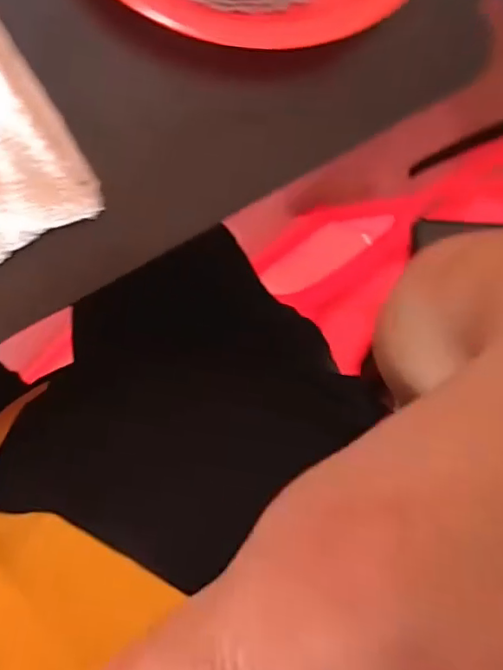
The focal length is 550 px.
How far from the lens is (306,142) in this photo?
1.119 ft

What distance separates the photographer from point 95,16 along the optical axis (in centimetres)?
27.3

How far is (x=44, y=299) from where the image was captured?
30.1 cm

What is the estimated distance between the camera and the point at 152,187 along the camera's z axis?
1.063 feet

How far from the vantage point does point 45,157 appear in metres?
0.244

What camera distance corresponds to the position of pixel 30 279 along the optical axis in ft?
0.960

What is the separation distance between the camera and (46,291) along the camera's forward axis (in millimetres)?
301

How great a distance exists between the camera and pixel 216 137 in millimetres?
328

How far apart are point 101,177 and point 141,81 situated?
60 millimetres

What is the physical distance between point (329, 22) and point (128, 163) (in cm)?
13.6

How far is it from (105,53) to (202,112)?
0.067m

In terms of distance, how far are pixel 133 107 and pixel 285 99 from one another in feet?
0.306

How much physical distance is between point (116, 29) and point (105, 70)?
23mm

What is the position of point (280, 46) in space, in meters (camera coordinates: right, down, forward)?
(0.015, -0.158, 0.284)

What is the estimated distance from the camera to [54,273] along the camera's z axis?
0.300m

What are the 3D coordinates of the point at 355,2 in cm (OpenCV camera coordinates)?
(5.5, -18.2, 28.7)

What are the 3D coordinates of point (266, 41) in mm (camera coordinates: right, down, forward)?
(8, -160, 282)

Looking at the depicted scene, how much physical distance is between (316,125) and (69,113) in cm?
15.2
